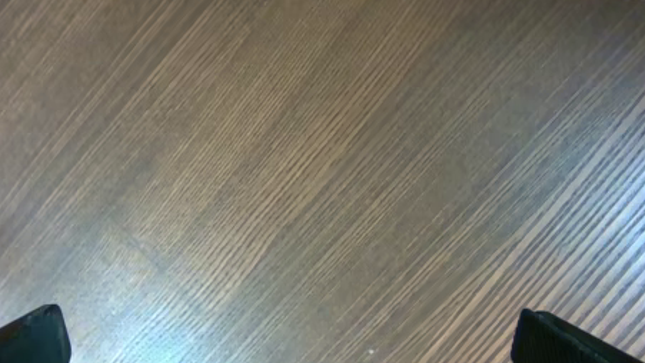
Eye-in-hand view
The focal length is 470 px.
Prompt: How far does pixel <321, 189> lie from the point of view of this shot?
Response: I'd estimate 30.7 cm.

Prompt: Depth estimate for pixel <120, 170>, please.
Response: The depth is 31.6 cm.

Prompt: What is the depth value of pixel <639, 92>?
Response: Somewhere near 29.1 cm.

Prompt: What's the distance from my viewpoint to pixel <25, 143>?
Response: I'd say 32.0 cm.

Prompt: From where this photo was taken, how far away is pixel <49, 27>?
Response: It's 31.7 cm away.

